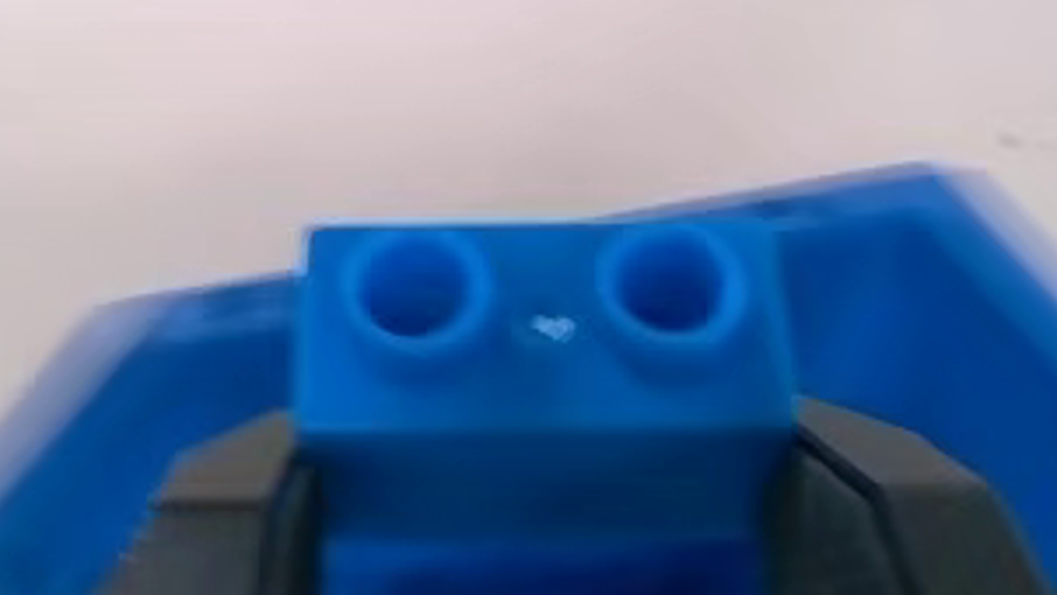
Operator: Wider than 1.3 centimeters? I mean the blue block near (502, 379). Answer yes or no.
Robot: yes
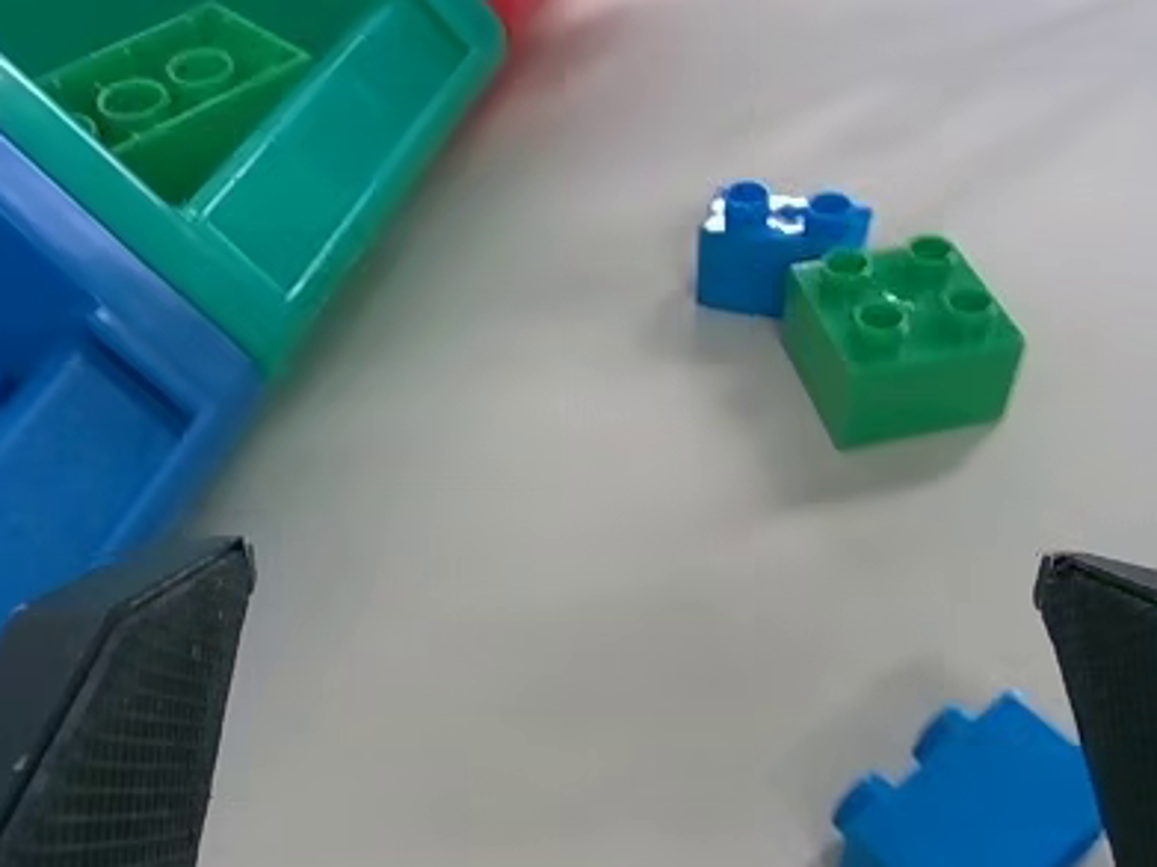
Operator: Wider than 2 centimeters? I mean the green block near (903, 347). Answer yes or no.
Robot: yes
